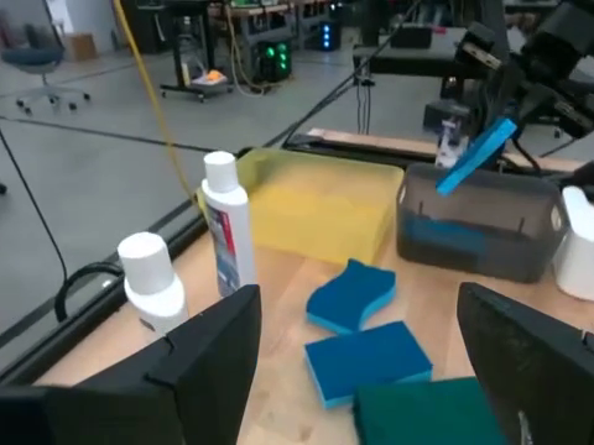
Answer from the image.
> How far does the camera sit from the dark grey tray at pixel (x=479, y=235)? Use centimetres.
45.4 centimetres
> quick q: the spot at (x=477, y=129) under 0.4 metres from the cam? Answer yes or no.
No
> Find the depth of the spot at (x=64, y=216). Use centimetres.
238.9 centimetres
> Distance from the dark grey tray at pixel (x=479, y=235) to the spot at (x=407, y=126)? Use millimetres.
3037 millimetres
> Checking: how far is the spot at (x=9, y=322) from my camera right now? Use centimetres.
167.3 centimetres
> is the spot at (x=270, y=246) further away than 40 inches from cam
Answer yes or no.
No
